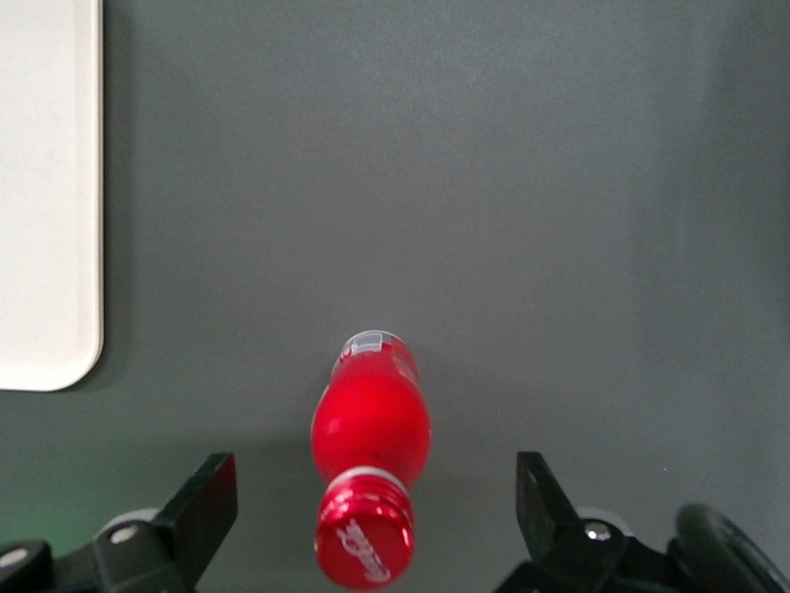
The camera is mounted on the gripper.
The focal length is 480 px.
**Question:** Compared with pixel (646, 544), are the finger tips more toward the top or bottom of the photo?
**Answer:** top

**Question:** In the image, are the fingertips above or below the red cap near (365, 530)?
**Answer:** above

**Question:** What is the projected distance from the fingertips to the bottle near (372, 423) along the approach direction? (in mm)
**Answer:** 25mm

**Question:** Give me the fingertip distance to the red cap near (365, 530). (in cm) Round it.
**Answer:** 2cm

